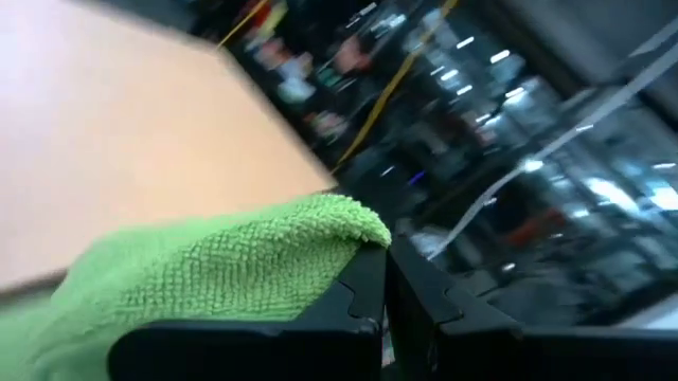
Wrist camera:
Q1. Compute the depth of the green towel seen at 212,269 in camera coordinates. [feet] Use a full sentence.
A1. Looking through the camera, the green towel seen at 212,269 is about 0.3 feet away.

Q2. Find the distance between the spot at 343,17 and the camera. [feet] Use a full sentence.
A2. The depth of the spot at 343,17 is 9.7 feet.

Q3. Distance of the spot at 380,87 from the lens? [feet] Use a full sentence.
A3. The range from the camera to the spot at 380,87 is 9.7 feet.

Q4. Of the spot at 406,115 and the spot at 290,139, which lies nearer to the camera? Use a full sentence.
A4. When the spot at 406,115 and the spot at 290,139 are compared by distance to the camera, the closer is the spot at 290,139.

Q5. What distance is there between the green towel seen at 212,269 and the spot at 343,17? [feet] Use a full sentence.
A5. Measured in 3D, the distance from the green towel seen at 212,269 to the spot at 343,17 is 10.7 feet.

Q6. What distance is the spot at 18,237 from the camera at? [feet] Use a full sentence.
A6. The camera sees the spot at 18,237 at a depth of 1.4 feet.

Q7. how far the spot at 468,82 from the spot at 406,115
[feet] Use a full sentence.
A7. From the spot at 468,82 to the spot at 406,115 it is 1.9 feet.

